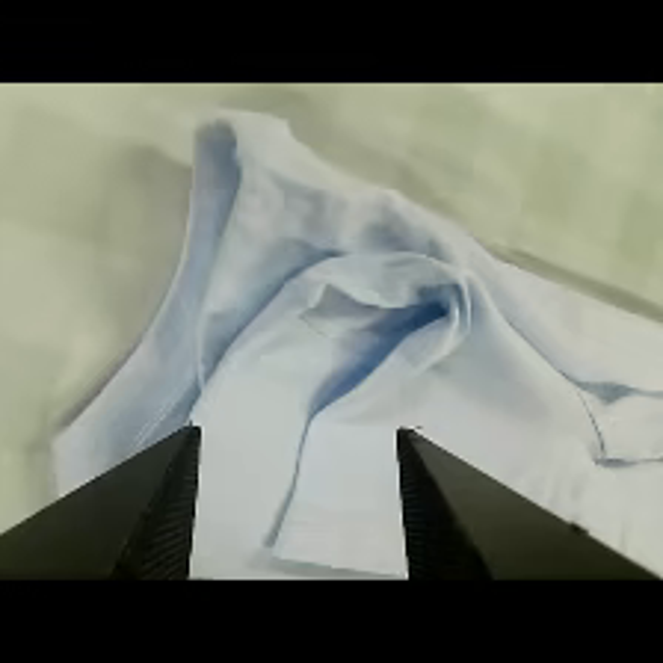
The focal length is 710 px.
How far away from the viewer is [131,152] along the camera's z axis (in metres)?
0.258

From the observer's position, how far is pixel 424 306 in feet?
1.095

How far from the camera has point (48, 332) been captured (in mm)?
254

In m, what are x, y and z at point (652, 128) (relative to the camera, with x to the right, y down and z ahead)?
(0.189, -0.118, 0.392)

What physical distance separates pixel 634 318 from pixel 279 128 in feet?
0.826

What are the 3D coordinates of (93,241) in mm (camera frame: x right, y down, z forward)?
(-78, -37, 256)

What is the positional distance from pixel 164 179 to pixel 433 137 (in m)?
0.128

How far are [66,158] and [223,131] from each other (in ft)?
0.197

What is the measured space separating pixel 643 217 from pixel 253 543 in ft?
0.926

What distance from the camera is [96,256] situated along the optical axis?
0.258 m

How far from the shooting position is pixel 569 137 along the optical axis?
364 mm

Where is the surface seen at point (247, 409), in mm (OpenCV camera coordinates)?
(-26, 28, 299)

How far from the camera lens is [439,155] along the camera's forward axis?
1.066ft

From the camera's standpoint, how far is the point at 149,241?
0.875 ft

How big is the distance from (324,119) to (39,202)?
11.9cm

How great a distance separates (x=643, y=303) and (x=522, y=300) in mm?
100

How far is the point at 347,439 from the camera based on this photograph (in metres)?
0.328

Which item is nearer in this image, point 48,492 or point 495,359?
point 48,492

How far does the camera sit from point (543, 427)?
395 millimetres
